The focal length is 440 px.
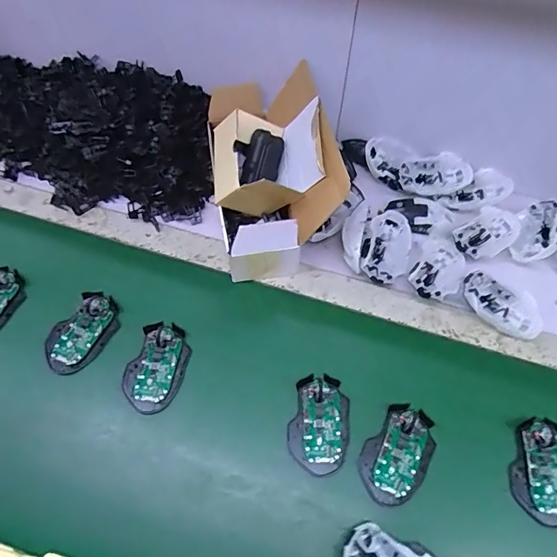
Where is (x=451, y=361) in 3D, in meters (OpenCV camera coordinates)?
(0.228, 0.110, 0.577)

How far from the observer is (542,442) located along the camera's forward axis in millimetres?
521

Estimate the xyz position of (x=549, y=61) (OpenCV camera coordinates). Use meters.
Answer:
(0.426, -0.341, 0.688)

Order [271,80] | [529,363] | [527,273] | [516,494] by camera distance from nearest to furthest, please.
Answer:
1. [516,494]
2. [529,363]
3. [527,273]
4. [271,80]

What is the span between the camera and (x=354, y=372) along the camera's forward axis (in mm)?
569

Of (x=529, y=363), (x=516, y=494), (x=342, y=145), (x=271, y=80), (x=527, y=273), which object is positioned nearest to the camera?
(x=516, y=494)

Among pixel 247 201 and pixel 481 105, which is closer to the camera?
pixel 247 201

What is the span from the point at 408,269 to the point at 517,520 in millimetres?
335

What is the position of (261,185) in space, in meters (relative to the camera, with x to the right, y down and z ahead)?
(-0.022, -0.119, 0.558)

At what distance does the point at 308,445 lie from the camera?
52.2cm

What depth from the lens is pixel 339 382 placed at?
55.7 cm

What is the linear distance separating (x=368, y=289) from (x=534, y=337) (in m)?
0.23

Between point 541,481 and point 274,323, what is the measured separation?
0.37m

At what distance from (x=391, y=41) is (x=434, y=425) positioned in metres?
0.56

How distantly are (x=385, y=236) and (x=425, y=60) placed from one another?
11.79 inches

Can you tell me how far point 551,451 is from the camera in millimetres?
521

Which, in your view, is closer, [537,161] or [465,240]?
[465,240]

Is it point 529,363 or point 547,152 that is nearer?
point 529,363

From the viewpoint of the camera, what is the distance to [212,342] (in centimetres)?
59.4

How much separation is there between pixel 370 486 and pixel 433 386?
0.483 ft

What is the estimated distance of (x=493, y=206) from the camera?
0.68 m

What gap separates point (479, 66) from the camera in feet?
2.33

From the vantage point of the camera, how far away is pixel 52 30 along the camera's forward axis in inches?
29.44
